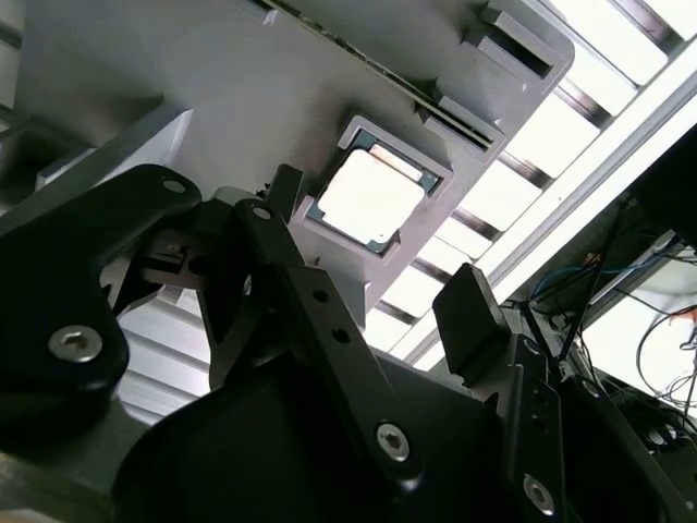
Is pixel (320,281) farther from the camera than pixel (461,67), or is it the other way around?

pixel (461,67)

What is the depth value of pixel (405,413)?

about 2.7 in

Where along the depth axis is pixel (466,367), counting from the camera?

about 5.0 in

how far behind pixel (410,460), depth-wise, is pixel (555,281)?

about 47.2 in

Let me know the depth of pixel (56,184).

about 5.0 in

Not the pixel distance, the real one: how far is pixel (466,367) from pixel (555,281)?

about 50.1 in

If I drew a straight line from pixel (461,67) to pixel (320,281), how long would it be?

about 5.8 in

